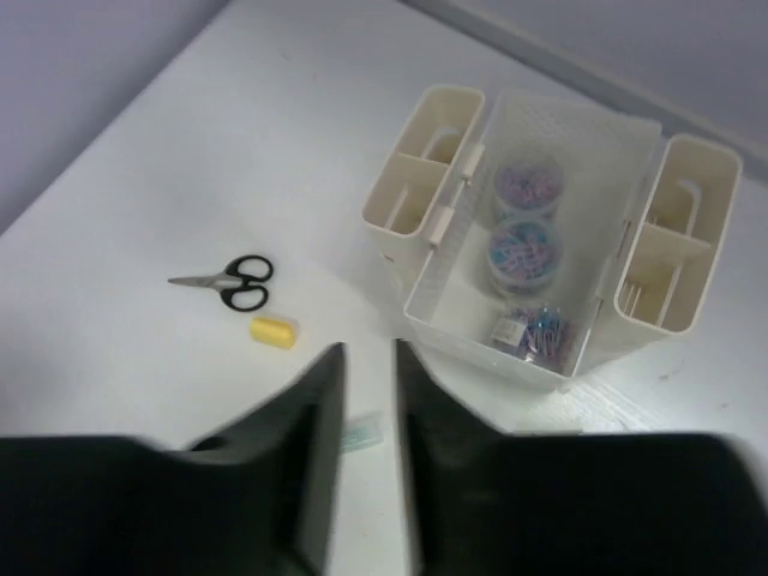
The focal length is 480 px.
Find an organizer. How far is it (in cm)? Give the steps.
Position in the image: (643, 207)
Edges: (373, 188), (705, 286)
Size in the image = √((705 − 373)² + (286 − 188)²) = 346 px
Actual size ≈ 20.7 cm
Depth = focal length × actual size / size in the image = 480 × 20.7 / 346 = 28.7 cm
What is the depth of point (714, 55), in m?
0.396
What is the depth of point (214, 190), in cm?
51.4
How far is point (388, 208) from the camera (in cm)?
32.4
